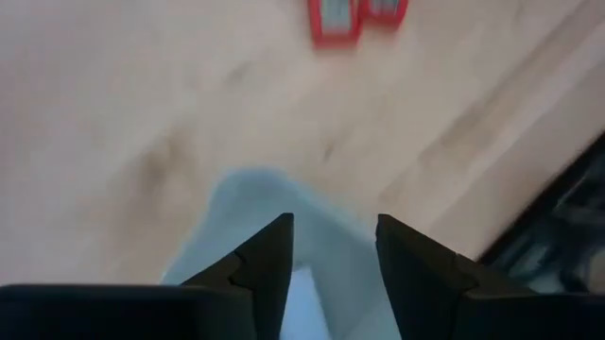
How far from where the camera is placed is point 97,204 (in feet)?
0.71

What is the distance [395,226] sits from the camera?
0.306ft

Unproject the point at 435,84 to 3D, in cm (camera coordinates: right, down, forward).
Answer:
(10.5, -7.2, 24.7)

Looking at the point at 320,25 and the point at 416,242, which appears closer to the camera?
the point at 416,242

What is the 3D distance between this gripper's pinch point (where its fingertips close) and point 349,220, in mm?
132

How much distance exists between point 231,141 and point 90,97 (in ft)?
0.34

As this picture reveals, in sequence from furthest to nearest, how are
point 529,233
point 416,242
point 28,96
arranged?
point 529,233 > point 28,96 > point 416,242

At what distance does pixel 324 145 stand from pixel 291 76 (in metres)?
0.06

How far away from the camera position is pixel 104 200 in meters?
0.22

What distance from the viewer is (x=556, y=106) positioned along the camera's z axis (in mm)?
260

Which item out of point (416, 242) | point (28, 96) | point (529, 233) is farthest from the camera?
point (529, 233)

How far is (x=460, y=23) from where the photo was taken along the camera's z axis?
9.84 inches

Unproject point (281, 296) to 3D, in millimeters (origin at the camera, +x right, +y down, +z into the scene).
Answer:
(-6, 33, 82)

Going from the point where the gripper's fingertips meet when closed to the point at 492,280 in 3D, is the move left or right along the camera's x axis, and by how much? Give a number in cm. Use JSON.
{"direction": "right", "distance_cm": 2.8}

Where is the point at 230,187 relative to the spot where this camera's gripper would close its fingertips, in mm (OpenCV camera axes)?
(-66, -8, 118)

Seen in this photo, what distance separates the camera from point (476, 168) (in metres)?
0.25

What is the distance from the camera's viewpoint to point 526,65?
0.26 meters

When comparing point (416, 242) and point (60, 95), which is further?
point (60, 95)

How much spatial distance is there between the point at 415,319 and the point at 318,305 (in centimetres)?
16.5

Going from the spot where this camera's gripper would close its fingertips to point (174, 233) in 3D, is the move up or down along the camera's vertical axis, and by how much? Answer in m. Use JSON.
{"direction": "down", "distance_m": 0.025}

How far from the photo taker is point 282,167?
0.23m

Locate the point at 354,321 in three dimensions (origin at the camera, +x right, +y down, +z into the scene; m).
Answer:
(0.039, 0.117, 0.238)

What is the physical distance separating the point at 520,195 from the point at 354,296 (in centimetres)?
16.4

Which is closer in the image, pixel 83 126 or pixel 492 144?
pixel 83 126

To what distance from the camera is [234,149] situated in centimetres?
22.8

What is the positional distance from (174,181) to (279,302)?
17.0cm

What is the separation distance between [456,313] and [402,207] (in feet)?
0.63
